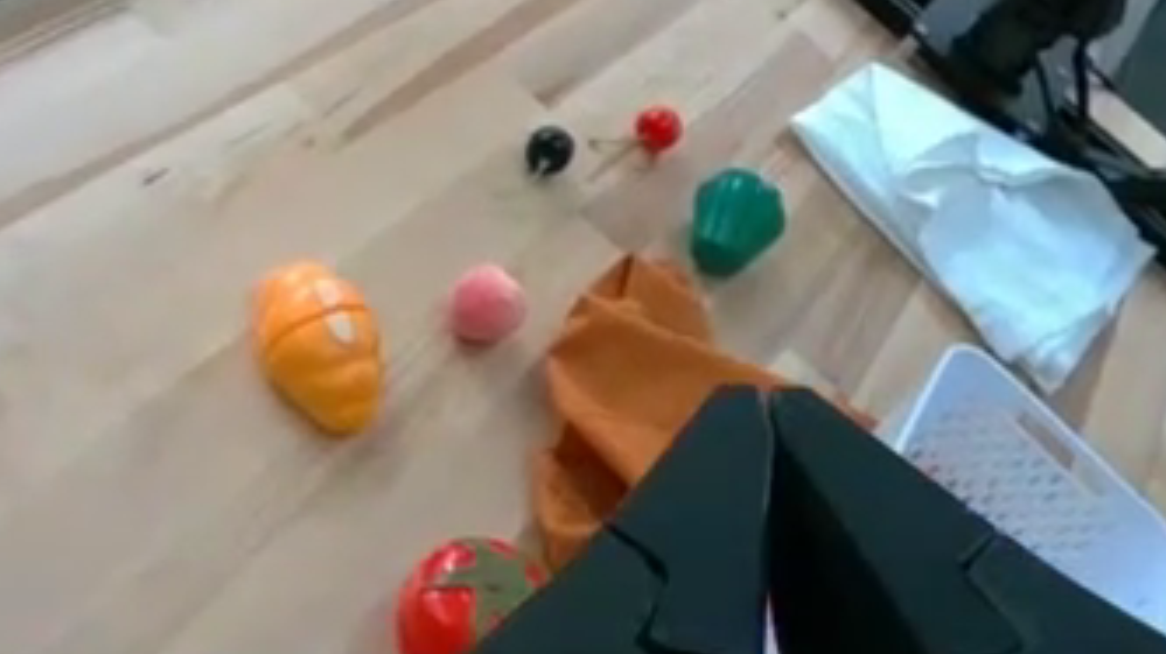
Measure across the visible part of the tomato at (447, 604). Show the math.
Physical size ≈ 5.0 cm
Endpoints: (399, 653), (508, 544)
Size in pixels = √((508 - 399)² + (653 - 544)²) = 154 px
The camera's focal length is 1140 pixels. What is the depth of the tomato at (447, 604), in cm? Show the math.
Distance = focal length × physical size / size in pixels = 1140 × 5.0 / 154 = 37.0 cm
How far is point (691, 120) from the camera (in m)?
0.670
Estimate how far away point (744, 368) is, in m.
0.539
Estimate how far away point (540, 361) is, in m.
0.511
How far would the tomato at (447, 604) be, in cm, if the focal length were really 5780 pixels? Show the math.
Distance = focal length × physical size / size in pixels = 5780 × 5.0 / 154 = 187.7 cm
